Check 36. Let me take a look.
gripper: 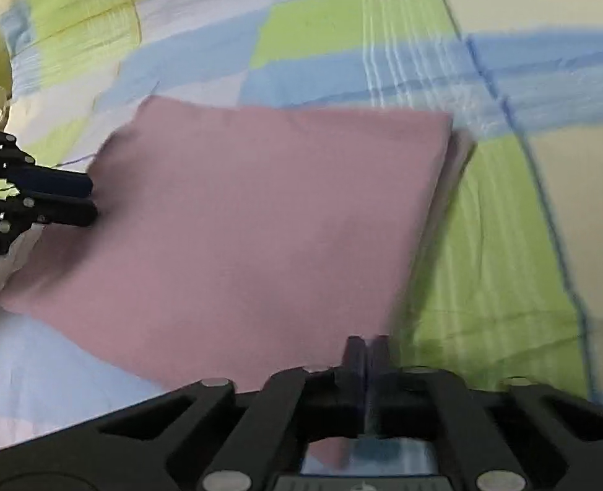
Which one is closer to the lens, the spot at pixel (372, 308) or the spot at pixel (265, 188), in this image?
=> The spot at pixel (372, 308)
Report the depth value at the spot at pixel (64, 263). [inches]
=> 11.3 inches
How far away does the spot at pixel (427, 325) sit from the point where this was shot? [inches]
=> 7.3 inches
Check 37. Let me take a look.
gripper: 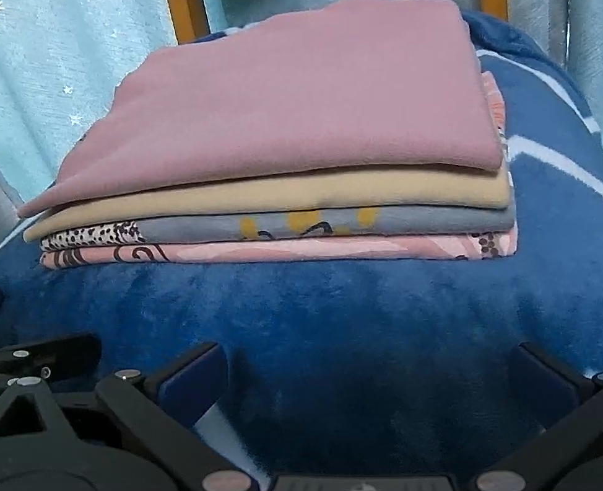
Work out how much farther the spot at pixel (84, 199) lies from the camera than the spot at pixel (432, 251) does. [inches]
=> 1.6 inches
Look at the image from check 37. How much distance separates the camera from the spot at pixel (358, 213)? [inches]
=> 7.6 inches
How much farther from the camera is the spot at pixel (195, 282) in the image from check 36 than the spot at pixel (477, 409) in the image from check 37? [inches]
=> 3.9 inches
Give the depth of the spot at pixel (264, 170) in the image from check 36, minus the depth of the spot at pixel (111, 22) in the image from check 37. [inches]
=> -9.3 inches
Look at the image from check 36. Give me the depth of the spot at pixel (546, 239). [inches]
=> 7.4 inches
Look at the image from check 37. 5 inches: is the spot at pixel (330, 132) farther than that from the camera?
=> Yes
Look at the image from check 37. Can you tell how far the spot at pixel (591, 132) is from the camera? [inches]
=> 11.5 inches
